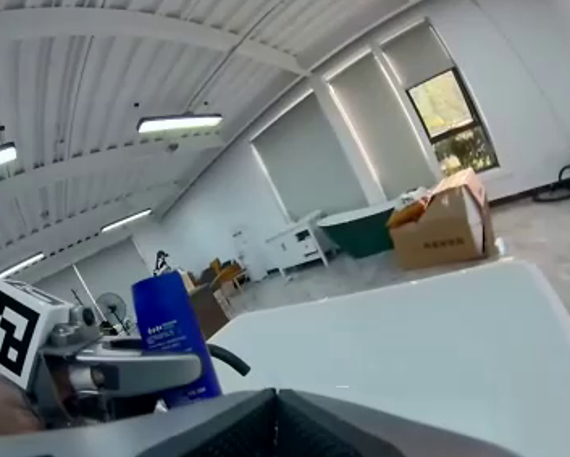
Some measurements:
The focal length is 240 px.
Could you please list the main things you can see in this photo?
Blue bottle, gripper, white table, cardboard box, ceiling lights, window.
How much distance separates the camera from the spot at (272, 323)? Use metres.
1.21 meters
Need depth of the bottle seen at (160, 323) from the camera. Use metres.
0.19 meters
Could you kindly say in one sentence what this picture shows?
The picture shows a tilted view from a gripper near a white table and a blue bottle, in a large white room with a cardboard box in the background.
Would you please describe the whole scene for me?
A gripper reaches in from the bottom of the view, with a blue bottle standing beside a white tabletop. Behind it is a bright room with white walls, a ridged ceiling with lit fixtures, and tall shaded windows. An open cardboard box and various other items are in the background.
